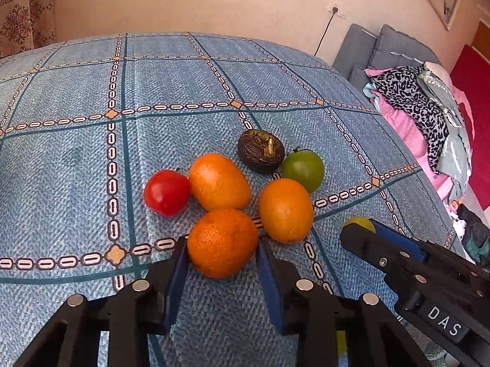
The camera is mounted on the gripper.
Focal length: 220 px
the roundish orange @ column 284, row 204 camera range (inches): 5.2
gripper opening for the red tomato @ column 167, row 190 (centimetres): 2.6
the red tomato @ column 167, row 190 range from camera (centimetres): 12.5
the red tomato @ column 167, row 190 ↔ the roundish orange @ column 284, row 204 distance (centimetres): 7.0
